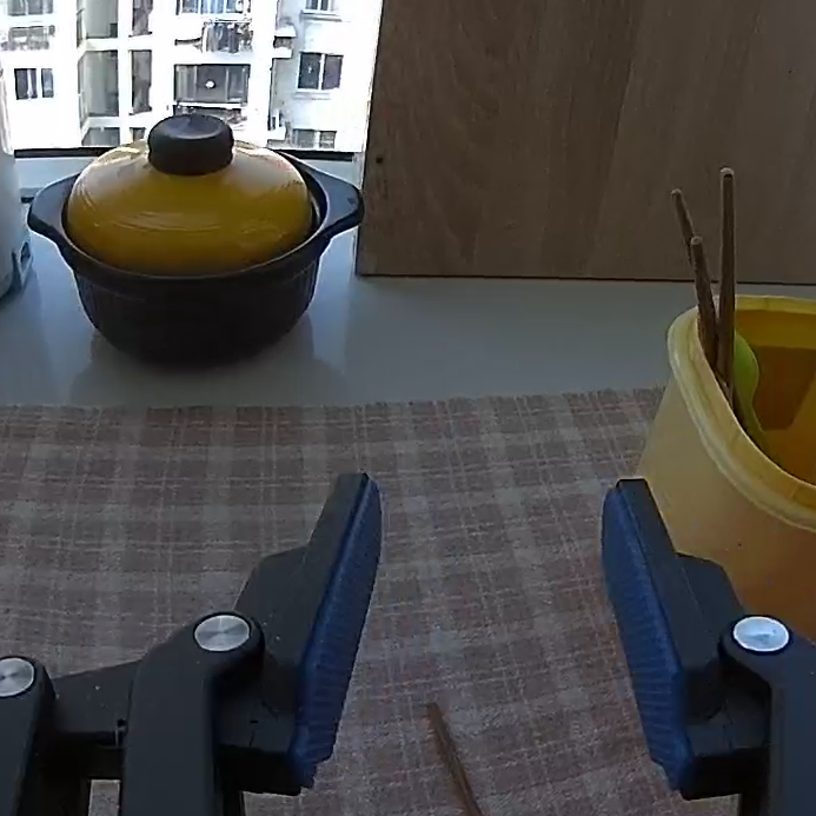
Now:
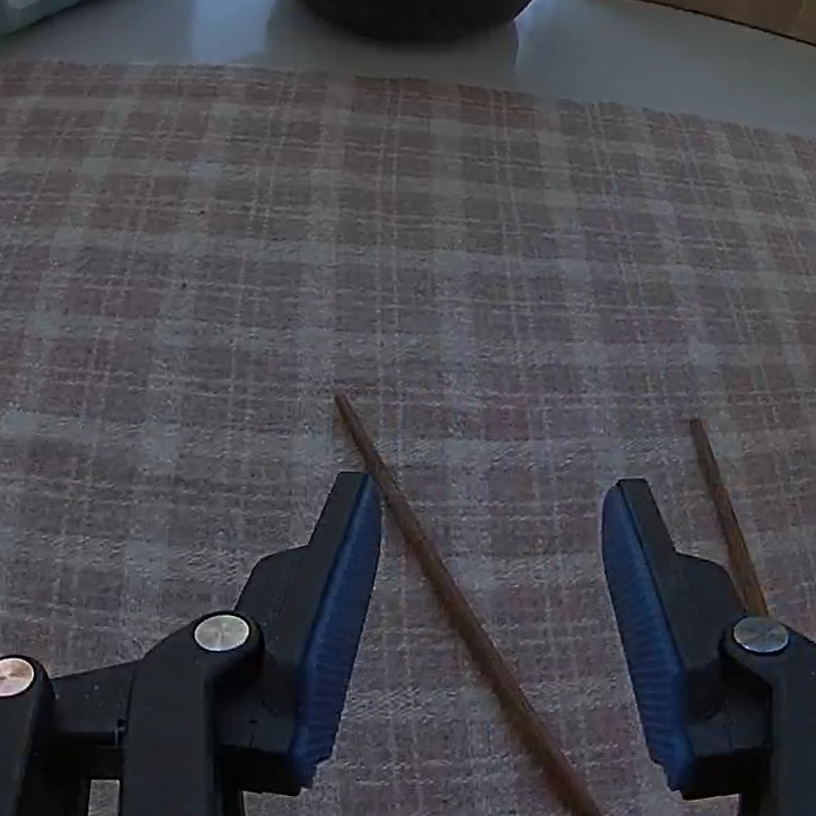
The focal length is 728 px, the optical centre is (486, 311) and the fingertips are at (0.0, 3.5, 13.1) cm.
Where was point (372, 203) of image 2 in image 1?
[153, 533]
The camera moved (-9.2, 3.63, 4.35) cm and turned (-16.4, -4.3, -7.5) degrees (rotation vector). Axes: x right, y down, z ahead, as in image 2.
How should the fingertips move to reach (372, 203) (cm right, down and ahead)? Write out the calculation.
Match in image 1: (153, 533)
Lens distortion: too large to triangulate
Depth ≈ 28.2 cm
Right of the camera = (x - centre x) · depth / focal length = (372 - 486) · 28.2 / 728 = -4.4 cm
Down from the camera = (y - centre y) · depth / focal length = (203 - 311) · 28.2 / 728 = -4.2 cm
Offset = (right, down, depth) - fingertips = (-4.4, -4.2, 28.2) - (0.0, 3.5, 13.1) = (-4.4, -7.7, 15.1) cm
Would closing now pinch that exact spot? no
